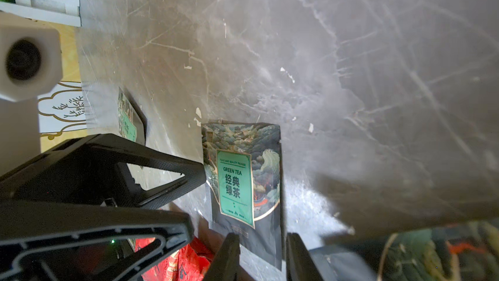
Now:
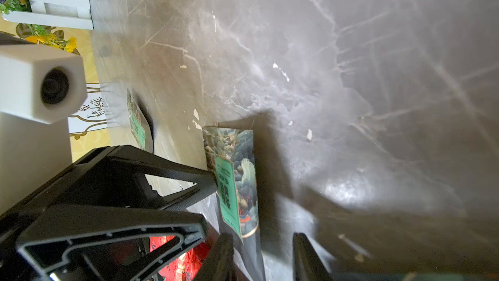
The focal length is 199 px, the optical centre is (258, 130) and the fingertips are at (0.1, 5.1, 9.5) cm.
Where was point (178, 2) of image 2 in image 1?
[187, 9]
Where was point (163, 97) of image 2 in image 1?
[161, 96]
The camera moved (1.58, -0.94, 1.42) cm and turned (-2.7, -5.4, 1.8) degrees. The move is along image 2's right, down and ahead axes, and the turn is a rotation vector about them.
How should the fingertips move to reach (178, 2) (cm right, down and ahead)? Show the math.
Same point in image 1: (187, 9)
Lens distortion: small
Corrected for the turn = (187, 9) rotated by (2.7, 5.4, -1.8) degrees = (202, 2)
Disparity in x = 202 - 178 = 24 px
Pixels from centre = 202 - 258 = -56 px
Depth = (focal length * move right - pixels from centre * move ahead) / disparity = (199 * 1.58 - (-56) * 1.42) / 24 = (314.42 - (-79.52)) / 24 = 393.94 / 24 = 16.4 cm
Right of the camera: about -6.7 cm
Down from the camera: about -9.9 cm
Offset = (right, down, depth) - fingertips = (-6.7, -9.9, 16.4) - (0.1, 5.1, 9.5) = (-6.8, -15.0, 6.9) cm
Would the fingertips close on that exact spot? no
